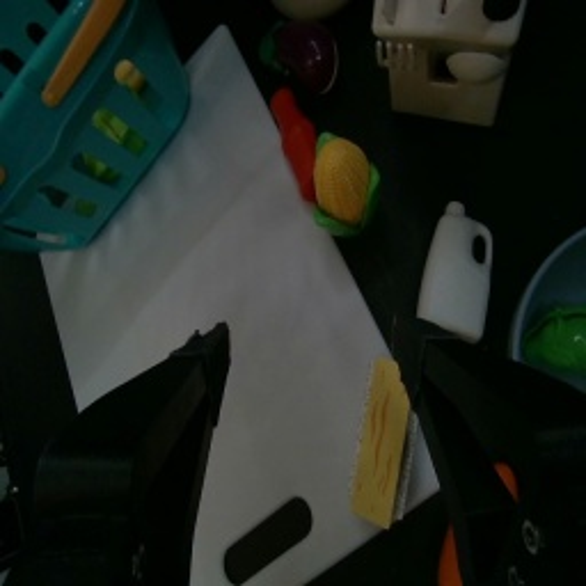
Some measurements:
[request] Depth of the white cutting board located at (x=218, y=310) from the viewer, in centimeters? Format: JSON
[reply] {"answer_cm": 32.4}
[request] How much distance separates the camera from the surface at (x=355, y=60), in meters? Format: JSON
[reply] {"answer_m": 0.328}
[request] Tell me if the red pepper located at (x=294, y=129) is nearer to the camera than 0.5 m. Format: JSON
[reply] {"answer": true}
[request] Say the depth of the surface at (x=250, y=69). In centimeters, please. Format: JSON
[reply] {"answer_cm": 35.2}
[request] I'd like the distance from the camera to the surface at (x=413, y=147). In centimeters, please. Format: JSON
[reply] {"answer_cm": 29.9}
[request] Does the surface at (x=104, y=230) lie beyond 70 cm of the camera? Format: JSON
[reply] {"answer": false}
